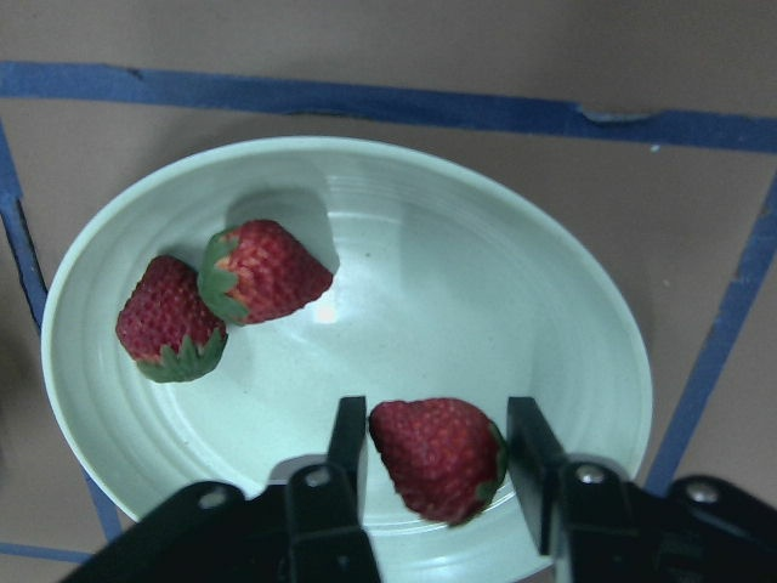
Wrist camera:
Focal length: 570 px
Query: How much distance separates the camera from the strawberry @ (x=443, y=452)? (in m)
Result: 0.130 metres.
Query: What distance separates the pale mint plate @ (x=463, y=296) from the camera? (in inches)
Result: Close to 7.0 inches.
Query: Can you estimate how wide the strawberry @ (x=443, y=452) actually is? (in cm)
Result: 2.8 centimetres or so.
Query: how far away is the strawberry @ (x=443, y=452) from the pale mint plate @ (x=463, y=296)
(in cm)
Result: Around 6.0 centimetres, point to point.
